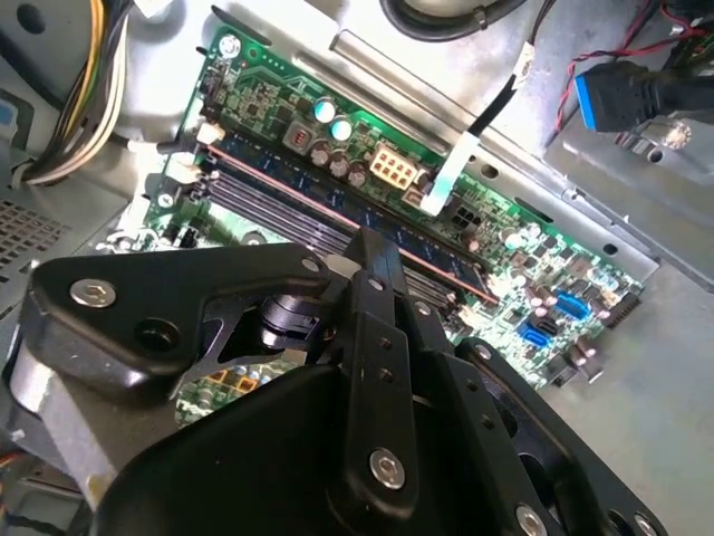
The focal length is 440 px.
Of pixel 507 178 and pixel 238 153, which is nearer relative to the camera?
pixel 238 153

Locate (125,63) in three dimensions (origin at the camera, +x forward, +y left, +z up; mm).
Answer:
(177, 94, 83)

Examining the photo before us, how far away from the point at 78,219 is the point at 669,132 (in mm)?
215

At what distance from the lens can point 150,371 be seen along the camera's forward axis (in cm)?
6.3

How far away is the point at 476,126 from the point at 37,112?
18.7cm

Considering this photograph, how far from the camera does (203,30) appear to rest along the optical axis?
0.573 feet

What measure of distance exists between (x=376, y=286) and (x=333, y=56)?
11.1 cm

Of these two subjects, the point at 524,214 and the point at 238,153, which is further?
the point at 524,214

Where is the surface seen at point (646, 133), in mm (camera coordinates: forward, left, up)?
(143, -95, 44)

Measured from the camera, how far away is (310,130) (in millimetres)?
179

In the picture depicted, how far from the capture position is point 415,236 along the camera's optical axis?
0.200 m

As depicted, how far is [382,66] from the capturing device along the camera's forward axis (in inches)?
7.39

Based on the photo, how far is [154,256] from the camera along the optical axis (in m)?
0.085

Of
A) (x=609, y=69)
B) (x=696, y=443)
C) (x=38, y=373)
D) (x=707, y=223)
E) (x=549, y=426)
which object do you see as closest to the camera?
(x=38, y=373)

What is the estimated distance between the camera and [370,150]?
19.1 cm

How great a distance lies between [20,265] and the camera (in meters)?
0.145

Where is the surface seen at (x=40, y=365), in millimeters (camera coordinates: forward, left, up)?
(66, 48, -15)

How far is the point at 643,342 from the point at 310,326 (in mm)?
203

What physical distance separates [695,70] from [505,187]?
0.289ft

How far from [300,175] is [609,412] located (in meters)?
0.199

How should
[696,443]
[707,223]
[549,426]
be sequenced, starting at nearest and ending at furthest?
[549,426] < [707,223] < [696,443]

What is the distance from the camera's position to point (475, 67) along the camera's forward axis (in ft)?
0.626

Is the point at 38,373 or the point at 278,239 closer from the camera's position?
the point at 38,373
